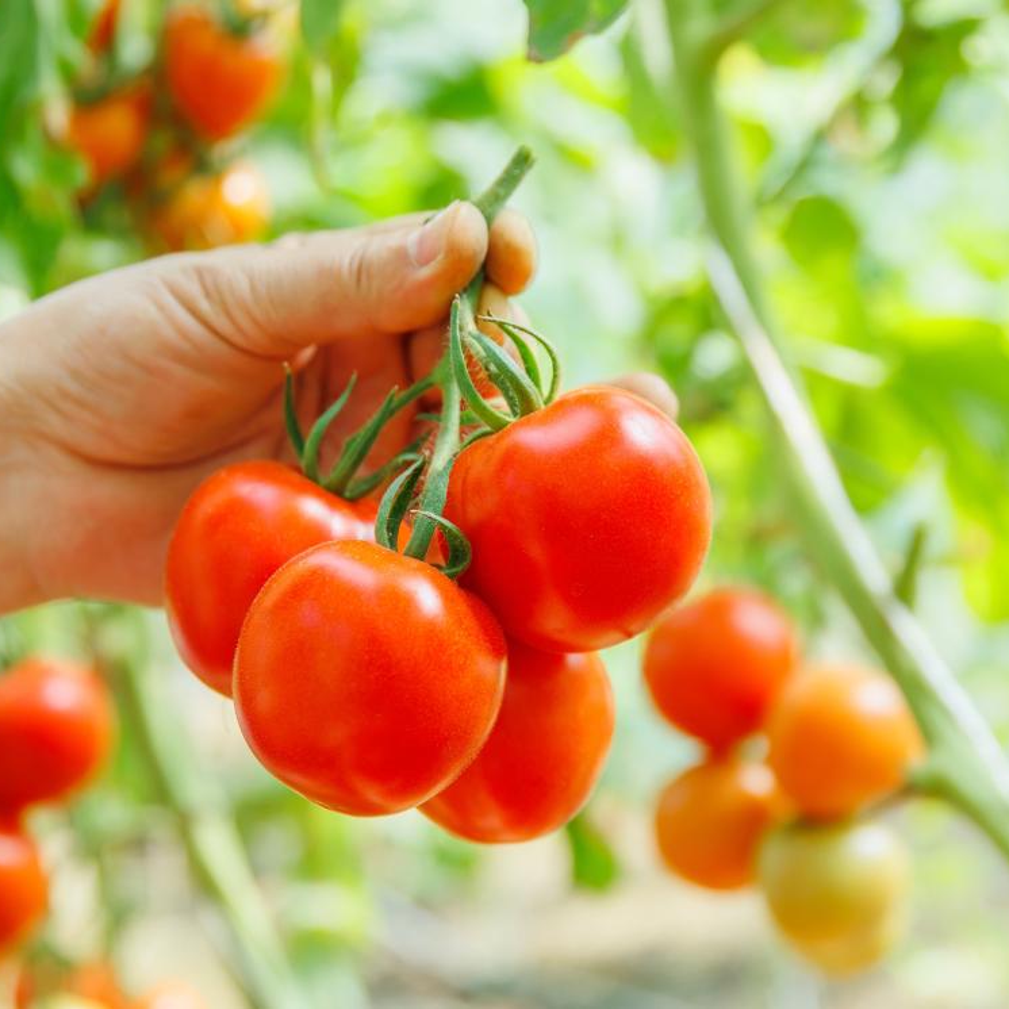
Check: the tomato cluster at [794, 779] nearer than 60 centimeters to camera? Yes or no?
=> no
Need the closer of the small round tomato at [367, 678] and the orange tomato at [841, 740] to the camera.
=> the small round tomato
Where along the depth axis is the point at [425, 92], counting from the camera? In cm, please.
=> Maybe 94.3 centimeters.
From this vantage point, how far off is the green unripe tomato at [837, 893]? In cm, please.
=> 80.3 centimeters from the camera.
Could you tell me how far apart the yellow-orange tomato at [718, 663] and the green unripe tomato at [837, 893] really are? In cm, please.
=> Straight line: 9.7 centimeters.
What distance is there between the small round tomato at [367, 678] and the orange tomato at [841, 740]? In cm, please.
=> Looks like 30.5 centimeters.
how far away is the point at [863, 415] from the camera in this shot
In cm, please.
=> The point at [863, 415] sits about 91.0 centimeters away.
